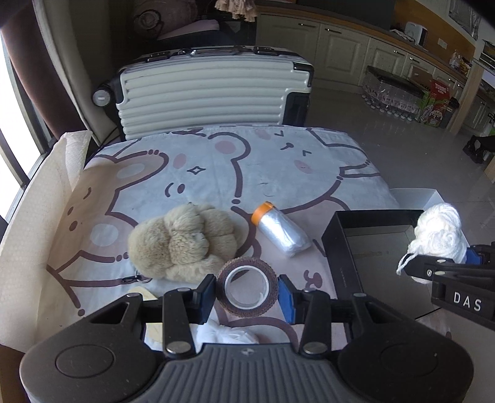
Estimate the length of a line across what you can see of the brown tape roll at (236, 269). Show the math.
True size ≈ 3.8 cm
Edge pixels: (247, 257), (247, 317)
Size in pixels = 317 − 257 = 60 px
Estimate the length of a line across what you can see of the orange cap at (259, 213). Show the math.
True size ≈ 4.1 cm
Edge pixels: (252, 222), (269, 202)
Size in pixels = √((269 − 252)² + (222 − 202)²) = 26 px
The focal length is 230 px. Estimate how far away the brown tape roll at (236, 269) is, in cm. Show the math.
Distance = focal length × true size / size in pixels = 230 × 3.8 / 60 = 14.6 cm
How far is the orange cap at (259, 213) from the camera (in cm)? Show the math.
Distance = focal length × true size / size in pixels = 230 × 4.1 / 26 = 36.3 cm
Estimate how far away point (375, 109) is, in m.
1.157
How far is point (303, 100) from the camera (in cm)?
51.6
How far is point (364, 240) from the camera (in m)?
0.363
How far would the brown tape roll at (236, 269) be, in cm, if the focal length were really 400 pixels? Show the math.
Distance = focal length × true size / size in pixels = 400 × 3.8 / 60 = 25.3 cm
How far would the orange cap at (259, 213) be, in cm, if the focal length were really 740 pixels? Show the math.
Distance = focal length × true size / size in pixels = 740 × 4.1 / 26 = 116.7 cm
